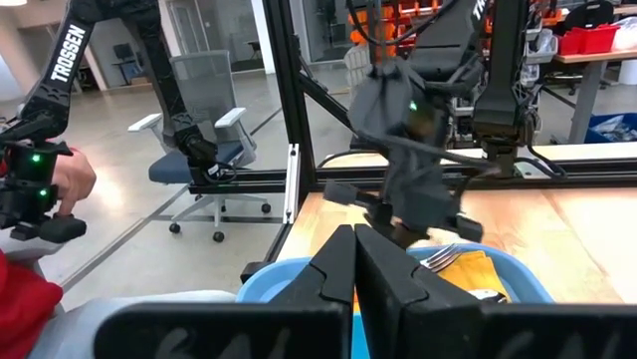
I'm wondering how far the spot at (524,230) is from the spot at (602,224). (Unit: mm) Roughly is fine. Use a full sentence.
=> The Euclidean distance from the spot at (602,224) to the spot at (524,230) measures 105mm.
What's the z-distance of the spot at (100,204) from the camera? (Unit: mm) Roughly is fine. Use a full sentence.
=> The distance between the lens and the spot at (100,204) is 2687mm.
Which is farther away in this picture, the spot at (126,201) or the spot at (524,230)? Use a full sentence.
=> Seen from the camera, of the spot at (126,201) and the spot at (524,230) the further one is the spot at (126,201).
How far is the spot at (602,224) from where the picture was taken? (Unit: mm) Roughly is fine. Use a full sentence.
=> From the lens, the spot at (602,224) is about 448mm away.
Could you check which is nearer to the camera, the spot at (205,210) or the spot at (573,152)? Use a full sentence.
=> Between the spot at (573,152) and the spot at (205,210), the nearer to the camera turns out to be the spot at (573,152).
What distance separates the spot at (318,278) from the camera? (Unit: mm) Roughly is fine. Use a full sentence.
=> The depth at the spot at (318,278) is 67mm.
